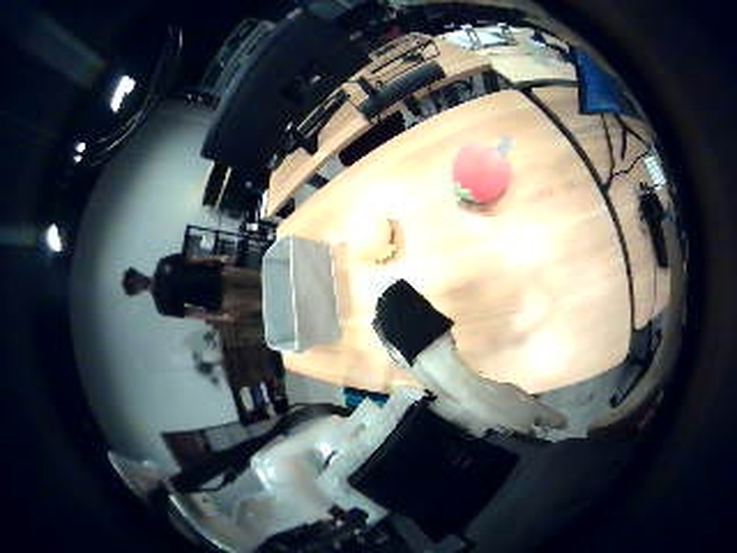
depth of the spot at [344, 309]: 534 mm
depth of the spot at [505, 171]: 240 mm
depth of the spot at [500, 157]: 233 mm
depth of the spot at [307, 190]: 2286 mm
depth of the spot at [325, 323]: 496 mm
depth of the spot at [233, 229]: 2510 mm
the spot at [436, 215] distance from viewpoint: 386 mm
